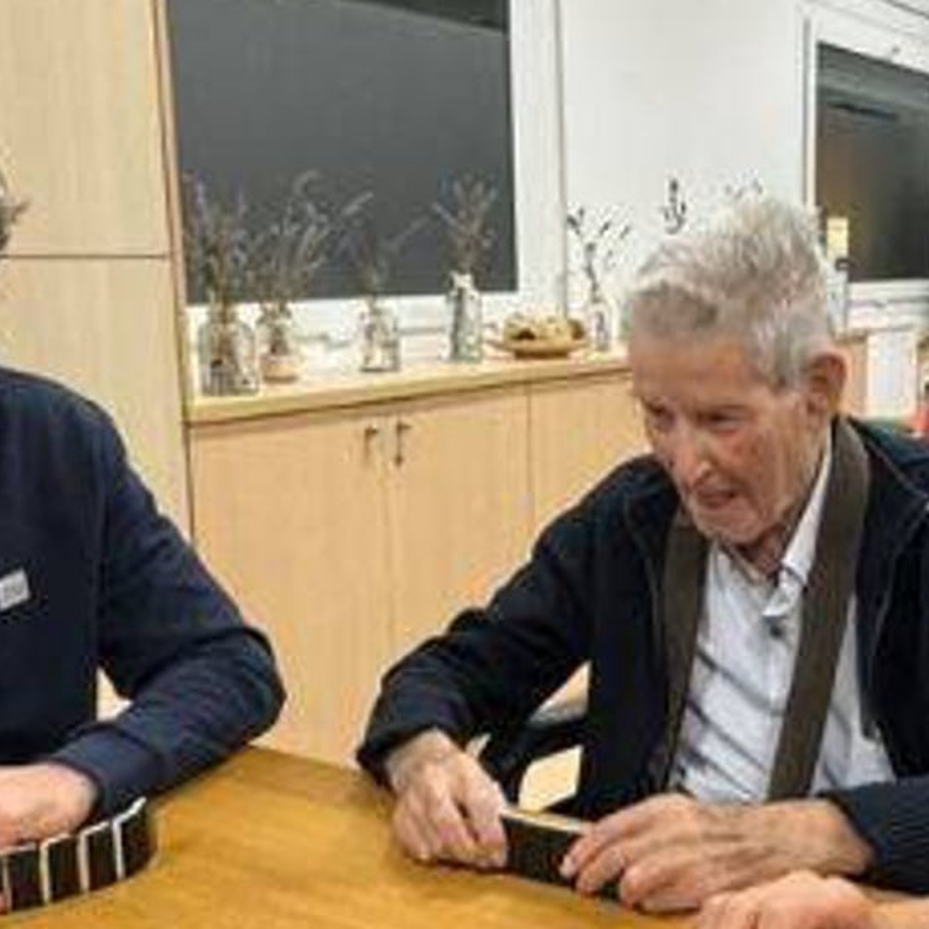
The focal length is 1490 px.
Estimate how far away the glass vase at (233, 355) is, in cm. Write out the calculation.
Opposite edges: (222, 303), (230, 396)
Physical size ≈ 22.5 cm
Size in the image = √((230 − 222)² + (396 − 303)²) = 93 px
Depth = focal length × physical size / size in the image = 1490 × 22.5 / 93 = 360.5 cm
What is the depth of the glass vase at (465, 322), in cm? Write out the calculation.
Opposite edges: (463, 272), (467, 363)
Physical size ≈ 26.6 cm
Size in the image = √((467 − 463)² + (363 − 272)²) = 91 px
Depth = focal length × physical size / size in the image = 1490 × 26.6 / 91 = 435.5 cm
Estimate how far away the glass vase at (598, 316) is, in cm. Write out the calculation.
Opposite edges: (595, 282), (607, 352)
Physical size ≈ 23.7 cm
Size in the image = √((607 − 595)² + (352 − 282)²) = 71 px
Depth = focal length × physical size / size in the image = 1490 × 23.7 / 71 = 497.4 cm
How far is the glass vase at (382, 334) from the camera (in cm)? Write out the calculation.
Opposite edges: (378, 296), (379, 374)
Physical size ≈ 21.5 cm
Size in the image = √((379 − 378)² + (374 − 296)²) = 78 px
Depth = focal length × physical size / size in the image = 1490 × 21.5 / 78 = 410.7 cm
